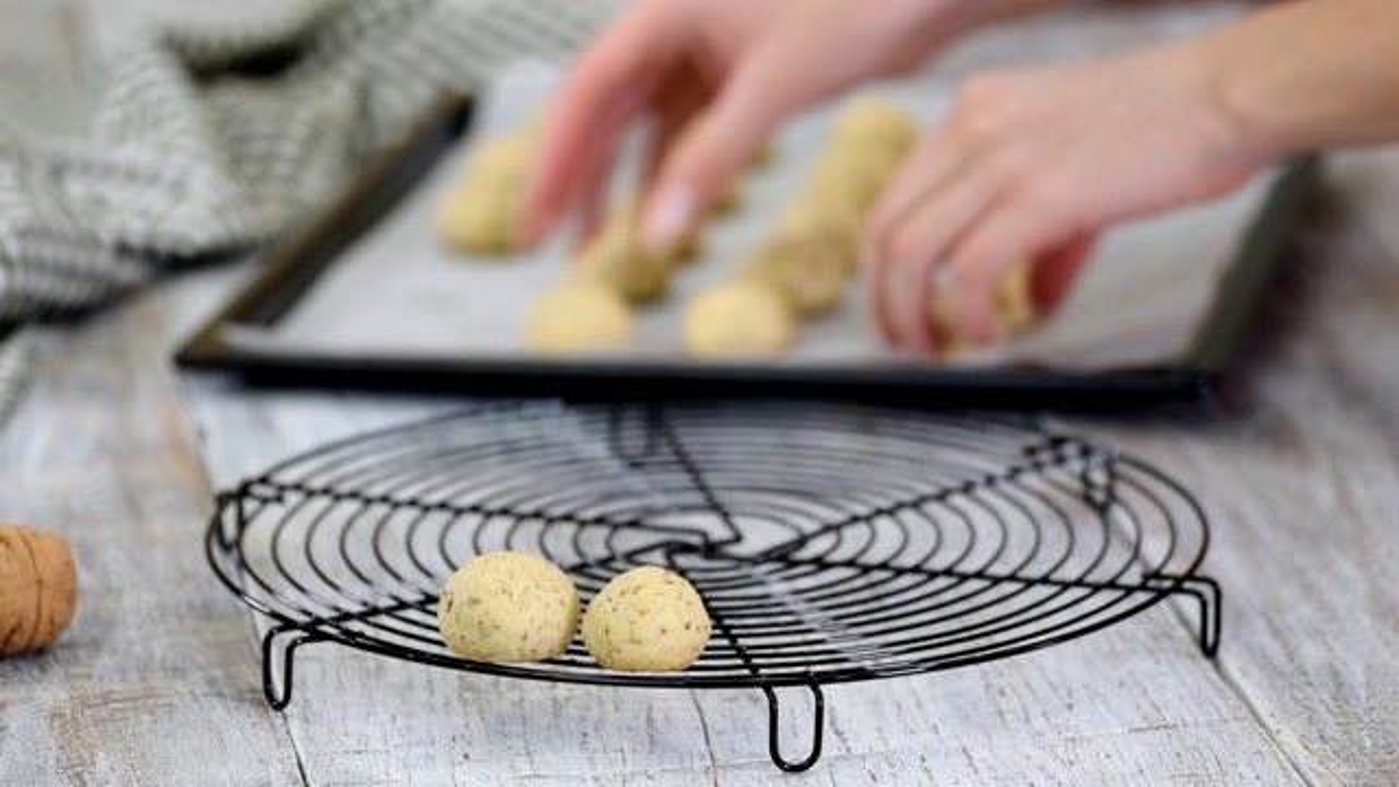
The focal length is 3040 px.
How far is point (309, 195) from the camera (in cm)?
122.8
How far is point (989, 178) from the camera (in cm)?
98.9
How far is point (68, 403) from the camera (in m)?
1.034
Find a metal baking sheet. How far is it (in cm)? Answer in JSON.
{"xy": [475, 304], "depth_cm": 115.6}
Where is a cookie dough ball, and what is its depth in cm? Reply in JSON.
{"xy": [508, 608], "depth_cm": 79.1}
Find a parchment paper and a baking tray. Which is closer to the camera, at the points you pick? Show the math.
Parchment paper: pixel (495, 300), depth ≈ 116.0 cm
Baking tray: pixel (700, 377), depth ≈ 99.3 cm
Compare the depths: 99.3 < 116.0
Answer: baking tray
